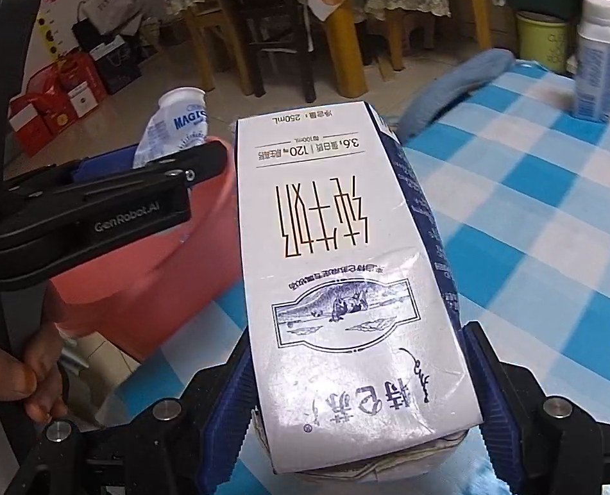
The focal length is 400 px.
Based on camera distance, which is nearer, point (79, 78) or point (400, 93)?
point (400, 93)

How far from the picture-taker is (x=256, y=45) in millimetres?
1540

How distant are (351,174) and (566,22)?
1.502m

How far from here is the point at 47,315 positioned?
0.518 ft

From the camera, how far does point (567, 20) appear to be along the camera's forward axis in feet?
3.340

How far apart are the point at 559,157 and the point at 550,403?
317 millimetres

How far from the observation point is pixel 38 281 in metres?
0.113

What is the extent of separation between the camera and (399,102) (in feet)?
4.357

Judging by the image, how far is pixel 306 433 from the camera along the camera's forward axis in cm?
8.9

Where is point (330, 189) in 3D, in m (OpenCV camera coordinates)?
(0.008, -0.019, 0.126)

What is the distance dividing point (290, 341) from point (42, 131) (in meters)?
3.071

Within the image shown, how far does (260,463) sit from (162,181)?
0.161 m

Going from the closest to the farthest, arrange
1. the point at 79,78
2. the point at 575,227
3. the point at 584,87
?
the point at 575,227 → the point at 584,87 → the point at 79,78

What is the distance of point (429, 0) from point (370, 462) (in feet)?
4.825

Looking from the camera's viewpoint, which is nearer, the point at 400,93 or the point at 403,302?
the point at 403,302

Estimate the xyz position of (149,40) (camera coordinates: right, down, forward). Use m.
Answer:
(-1.416, -1.743, 2.892)

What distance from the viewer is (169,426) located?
2.87 inches

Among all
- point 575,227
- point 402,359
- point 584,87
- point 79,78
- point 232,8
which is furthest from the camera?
point 79,78

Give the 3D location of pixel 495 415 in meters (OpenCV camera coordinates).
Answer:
(0.041, 0.039, 0.076)

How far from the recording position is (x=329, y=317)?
0.335ft

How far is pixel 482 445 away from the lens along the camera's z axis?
0.174 meters

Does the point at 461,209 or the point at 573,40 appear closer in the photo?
the point at 461,209

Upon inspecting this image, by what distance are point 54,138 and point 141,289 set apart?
9.569ft
